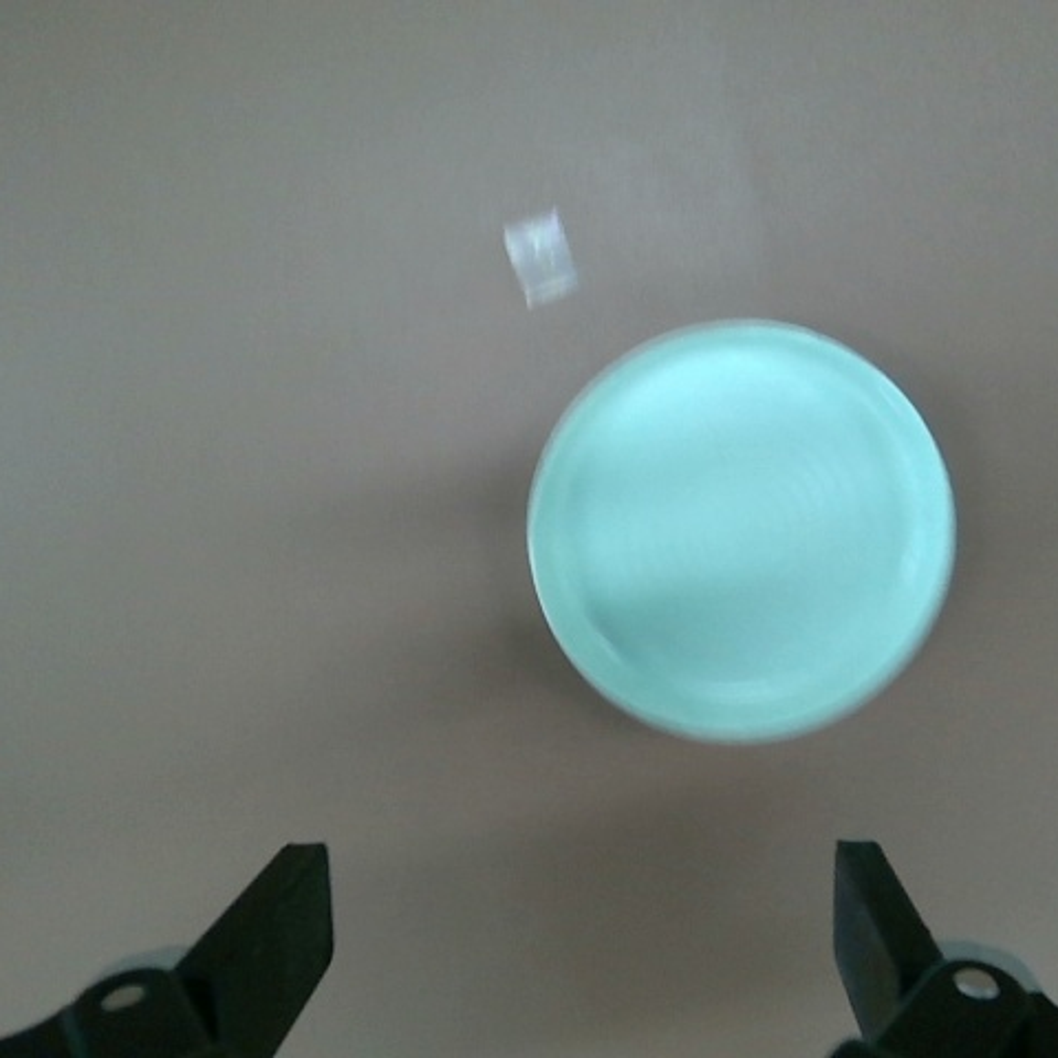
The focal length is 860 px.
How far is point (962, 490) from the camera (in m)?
0.379
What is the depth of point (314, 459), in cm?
36.8
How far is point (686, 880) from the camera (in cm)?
42.5
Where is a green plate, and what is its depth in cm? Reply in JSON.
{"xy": [741, 508], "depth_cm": 36.7}
